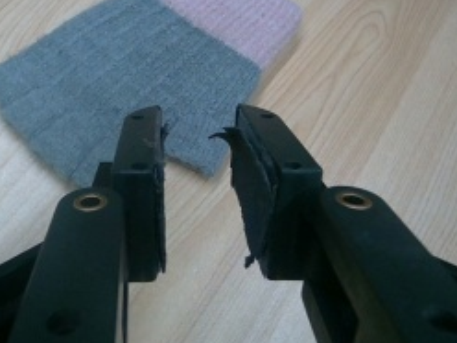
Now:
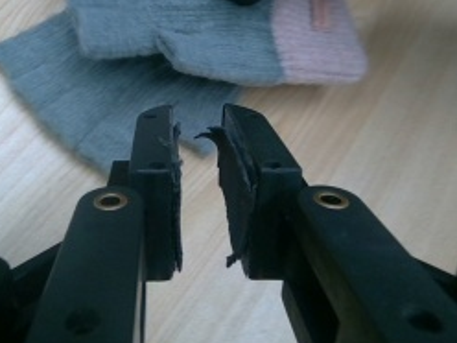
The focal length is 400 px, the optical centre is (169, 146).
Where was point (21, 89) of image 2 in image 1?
[11, 118]
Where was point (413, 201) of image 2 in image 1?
[444, 213]
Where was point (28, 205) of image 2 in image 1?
[22, 242]
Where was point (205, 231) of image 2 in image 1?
[212, 260]
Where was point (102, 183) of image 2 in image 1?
hidden
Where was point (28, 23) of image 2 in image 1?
[19, 45]
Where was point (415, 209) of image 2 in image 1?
[446, 222]
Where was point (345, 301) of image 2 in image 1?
on the gripper
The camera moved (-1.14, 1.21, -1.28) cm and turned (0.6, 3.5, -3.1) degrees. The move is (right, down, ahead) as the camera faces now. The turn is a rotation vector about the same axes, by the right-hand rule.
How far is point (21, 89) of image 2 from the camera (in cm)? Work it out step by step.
In image 1: (11, 118)
Lens distortion: small
With the camera's turn undone = (11, 118) rotated by (-0.6, -3.5, 3.1) degrees = (-16, 112)
Shift in x = -16 − 21 = -37 px
Pixels from centre = -16 − 169 = -185 px
Depth = (focal length × move right − pixels from centre × move ahead) / shift = (400 × (-1.14) − (-185) × (-1.28)) / (-37) = (-456 − 236.8) / (-37) = -692.8 / (-37) = 18.7 cm
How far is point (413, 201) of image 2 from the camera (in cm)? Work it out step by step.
In image 1: (444, 213)
Lens distortion: small
With the camera's turn undone = (444, 213) rotated by (-0.6, -3.5, 3.1) degrees = (406, 228)
Shift in y = 228 − 201 = 27 px
Pixels from centre = 228 − 146 = 82 px
Depth = (focal length × move down − pixels from centre × move ahead) / shift = (400 × 1.21 − 82 × (-1.28)) / 27 = (484 − (-104.96)) / 27 = 588.96 / 27 = 21.8 cm
